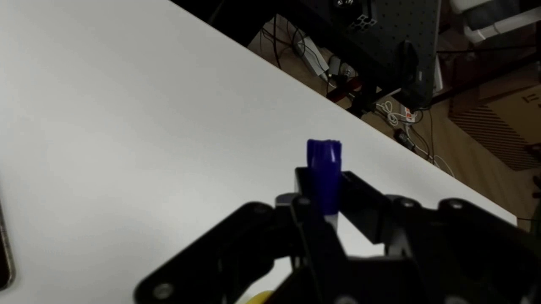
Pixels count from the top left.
Of the spot at pixel (94, 233) and the blue-capped marker @ (325, 181), which sits deeper in the scene? Tell me briefly.
=> I think the spot at pixel (94, 233).
Of the spot at pixel (84, 172) and the spot at pixel (479, 167), which sits deeper in the scene? Tell me briefly.
=> I think the spot at pixel (479, 167).
Of the spot at pixel (400, 116) and the spot at pixel (101, 168), which sits deeper in the scene? Tell me briefly.
=> I think the spot at pixel (400, 116).
Of the spot at pixel (73, 82) and the spot at pixel (54, 289), which sits deeper in the scene? Tell me briefly.
=> I think the spot at pixel (73, 82).
what is distance between the spot at pixel (54, 289) and the blue-capped marker @ (325, 181)
A rough figure will do. Tell me briefly.
=> About 0.26 m apart.
